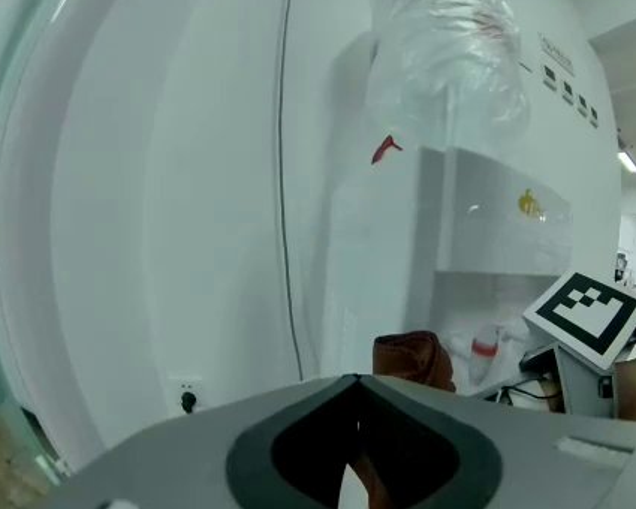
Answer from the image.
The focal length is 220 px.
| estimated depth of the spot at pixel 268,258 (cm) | 45 |
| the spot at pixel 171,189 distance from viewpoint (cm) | 42 |
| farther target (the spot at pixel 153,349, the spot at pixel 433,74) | spot at pixel 153,349 |
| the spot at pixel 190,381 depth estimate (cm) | 46 |
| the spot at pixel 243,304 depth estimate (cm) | 45 |
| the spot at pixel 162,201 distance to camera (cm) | 42 |
